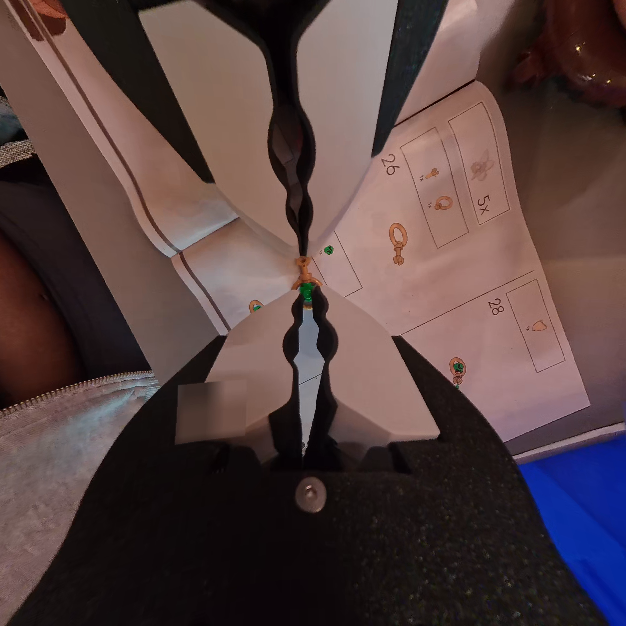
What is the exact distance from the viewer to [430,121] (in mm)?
130

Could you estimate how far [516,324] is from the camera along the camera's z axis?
15.2 cm

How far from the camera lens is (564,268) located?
144 mm

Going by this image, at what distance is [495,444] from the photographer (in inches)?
2.43

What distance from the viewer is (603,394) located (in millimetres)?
160

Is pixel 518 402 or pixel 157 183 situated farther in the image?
pixel 518 402

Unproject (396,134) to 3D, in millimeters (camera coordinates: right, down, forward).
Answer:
(42, -89, 132)

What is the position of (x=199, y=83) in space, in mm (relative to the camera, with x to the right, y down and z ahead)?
(-30, -61, 70)

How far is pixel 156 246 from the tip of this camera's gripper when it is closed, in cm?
8.9

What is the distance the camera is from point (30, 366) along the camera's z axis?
0.536ft

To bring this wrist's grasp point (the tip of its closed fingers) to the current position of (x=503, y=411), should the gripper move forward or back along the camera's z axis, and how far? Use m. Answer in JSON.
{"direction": "forward", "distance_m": 0.021}

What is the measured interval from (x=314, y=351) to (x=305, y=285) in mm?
41

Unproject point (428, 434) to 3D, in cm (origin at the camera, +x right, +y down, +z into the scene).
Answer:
(2.8, 3.0, 6.4)

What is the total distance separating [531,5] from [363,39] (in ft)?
0.390

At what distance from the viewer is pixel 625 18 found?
9.0cm

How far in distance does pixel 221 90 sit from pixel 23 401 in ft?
0.620

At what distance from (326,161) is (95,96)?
0.424ft

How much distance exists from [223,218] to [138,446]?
11.5 centimetres

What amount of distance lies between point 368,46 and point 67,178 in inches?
6.29

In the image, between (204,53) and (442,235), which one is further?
(442,235)

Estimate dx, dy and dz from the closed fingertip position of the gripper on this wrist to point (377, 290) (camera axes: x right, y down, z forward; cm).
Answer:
(3.8, -0.2, 0.6)

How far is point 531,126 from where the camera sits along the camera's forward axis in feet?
0.425

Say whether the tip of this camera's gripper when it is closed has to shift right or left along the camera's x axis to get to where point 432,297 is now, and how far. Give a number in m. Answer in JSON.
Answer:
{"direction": "right", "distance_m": 0.070}

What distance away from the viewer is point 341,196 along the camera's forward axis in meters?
0.105

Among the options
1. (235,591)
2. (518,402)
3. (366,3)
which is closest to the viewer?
(235,591)

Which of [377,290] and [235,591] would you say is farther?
[377,290]

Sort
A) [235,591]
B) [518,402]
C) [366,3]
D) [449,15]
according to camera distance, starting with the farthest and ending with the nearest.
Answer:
1. [518,402]
2. [449,15]
3. [366,3]
4. [235,591]
